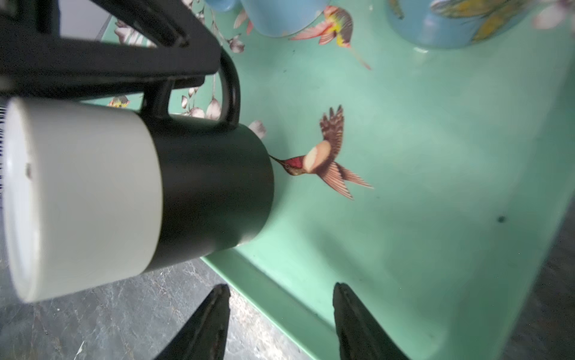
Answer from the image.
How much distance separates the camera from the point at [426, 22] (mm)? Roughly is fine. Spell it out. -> one hundred nineteen millimetres
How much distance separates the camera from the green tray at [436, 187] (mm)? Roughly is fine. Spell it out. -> one hundred nineteen millimetres
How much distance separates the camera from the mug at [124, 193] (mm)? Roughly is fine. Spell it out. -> seventy-one millimetres
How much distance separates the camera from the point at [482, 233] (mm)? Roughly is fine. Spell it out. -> one hundred eight millimetres
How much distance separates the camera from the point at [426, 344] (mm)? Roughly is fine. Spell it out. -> one hundred eight millimetres
